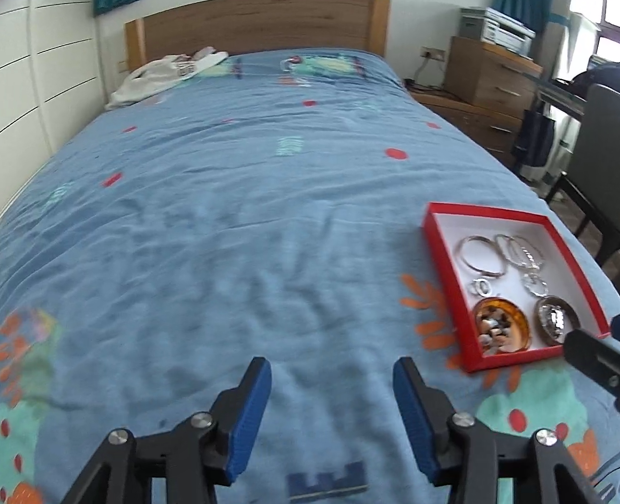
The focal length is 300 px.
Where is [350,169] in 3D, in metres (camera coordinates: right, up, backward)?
(0.064, 0.135, -0.466)

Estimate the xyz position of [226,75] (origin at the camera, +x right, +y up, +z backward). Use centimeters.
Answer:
(-39.0, 81.1, -113.9)

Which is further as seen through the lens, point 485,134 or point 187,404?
point 485,134

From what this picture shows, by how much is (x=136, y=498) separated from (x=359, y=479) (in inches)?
6.99

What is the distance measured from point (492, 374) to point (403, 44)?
194.9 centimetres

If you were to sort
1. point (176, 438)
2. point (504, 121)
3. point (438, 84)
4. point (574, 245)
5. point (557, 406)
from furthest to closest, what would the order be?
point (438, 84) > point (504, 121) > point (574, 245) > point (557, 406) > point (176, 438)

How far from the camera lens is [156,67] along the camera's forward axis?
1120mm

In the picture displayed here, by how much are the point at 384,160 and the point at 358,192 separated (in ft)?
0.47

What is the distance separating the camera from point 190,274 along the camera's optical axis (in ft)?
0.99

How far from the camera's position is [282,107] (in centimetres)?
73.9

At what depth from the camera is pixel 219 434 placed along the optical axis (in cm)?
6.7

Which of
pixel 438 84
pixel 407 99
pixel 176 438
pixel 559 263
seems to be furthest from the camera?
pixel 438 84

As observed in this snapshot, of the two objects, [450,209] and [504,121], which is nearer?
[450,209]

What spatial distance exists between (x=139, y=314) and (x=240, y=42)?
169.8 cm

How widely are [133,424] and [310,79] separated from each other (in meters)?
1.26

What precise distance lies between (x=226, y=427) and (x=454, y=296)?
0.25 meters

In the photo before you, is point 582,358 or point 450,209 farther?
point 450,209

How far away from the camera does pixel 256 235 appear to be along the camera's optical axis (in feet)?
1.11

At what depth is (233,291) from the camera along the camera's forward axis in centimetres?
28.2

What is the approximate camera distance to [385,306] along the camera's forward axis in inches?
10.56

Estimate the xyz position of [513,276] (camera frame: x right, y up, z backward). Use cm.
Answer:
(25.1, -2.4, -30.2)

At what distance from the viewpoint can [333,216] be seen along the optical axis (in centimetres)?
36.8

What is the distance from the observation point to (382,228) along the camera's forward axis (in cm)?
35.5
